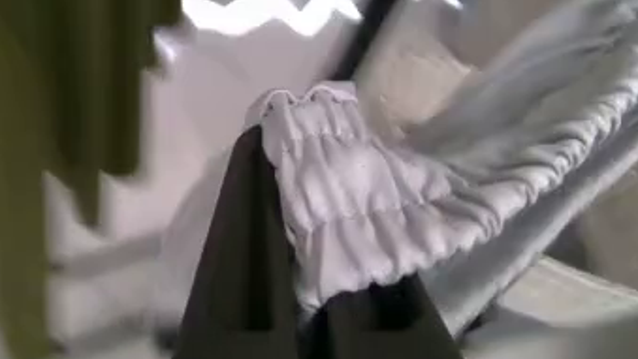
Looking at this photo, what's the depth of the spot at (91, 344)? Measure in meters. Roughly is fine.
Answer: around 1.0 m
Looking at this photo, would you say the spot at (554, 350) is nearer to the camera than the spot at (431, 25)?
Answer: yes
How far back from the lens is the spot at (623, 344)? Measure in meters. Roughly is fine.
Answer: around 1.4 m
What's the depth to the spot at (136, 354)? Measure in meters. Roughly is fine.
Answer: around 1.0 m
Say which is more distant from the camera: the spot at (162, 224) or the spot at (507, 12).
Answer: the spot at (507, 12)
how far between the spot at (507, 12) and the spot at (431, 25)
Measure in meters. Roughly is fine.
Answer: around 0.2 m
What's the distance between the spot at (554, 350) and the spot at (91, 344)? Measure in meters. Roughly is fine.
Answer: around 0.9 m
